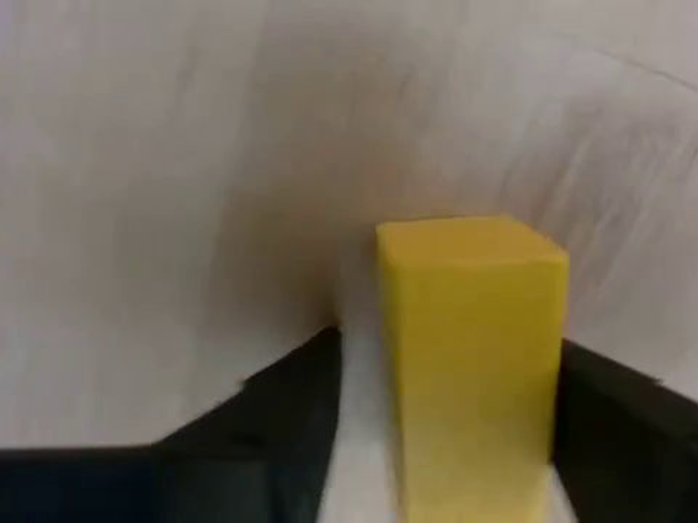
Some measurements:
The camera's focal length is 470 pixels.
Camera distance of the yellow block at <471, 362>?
~75 millimeters
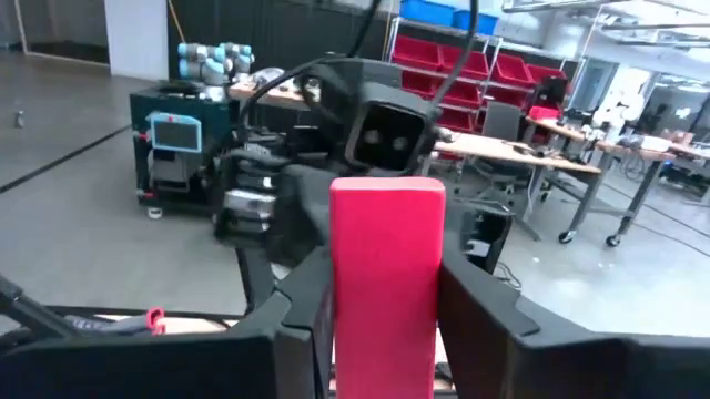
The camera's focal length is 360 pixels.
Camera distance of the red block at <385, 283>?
~96 millimeters
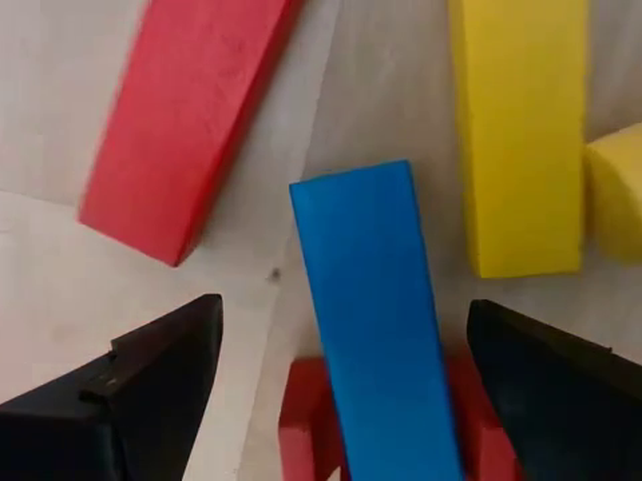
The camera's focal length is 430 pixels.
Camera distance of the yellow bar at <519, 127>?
~95 millimeters
